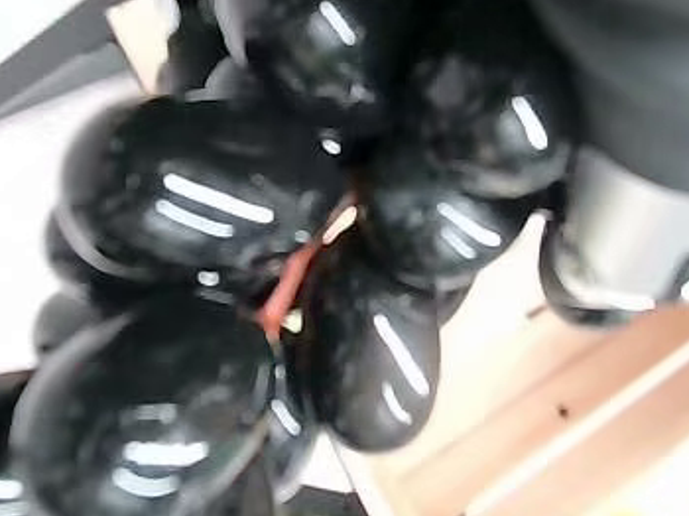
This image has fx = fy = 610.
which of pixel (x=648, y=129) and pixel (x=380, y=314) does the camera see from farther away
pixel (x=380, y=314)
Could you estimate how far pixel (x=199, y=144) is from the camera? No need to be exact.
approx. 0.07 metres
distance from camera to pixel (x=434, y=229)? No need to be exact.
approx. 0.08 metres
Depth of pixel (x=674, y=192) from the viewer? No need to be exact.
approx. 0.07 metres
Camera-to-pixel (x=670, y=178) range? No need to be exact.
approx. 0.06 metres
